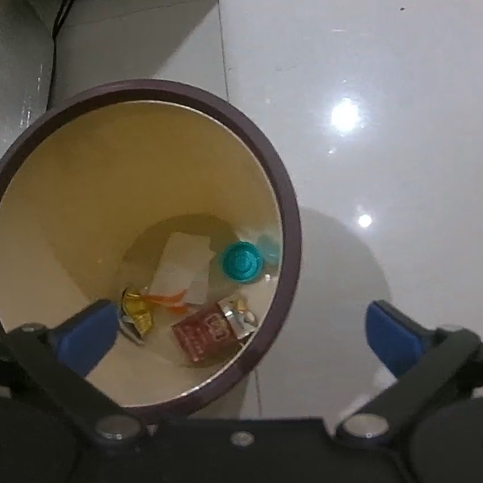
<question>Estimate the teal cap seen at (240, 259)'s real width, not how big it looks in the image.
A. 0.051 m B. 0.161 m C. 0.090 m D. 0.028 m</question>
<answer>A</answer>
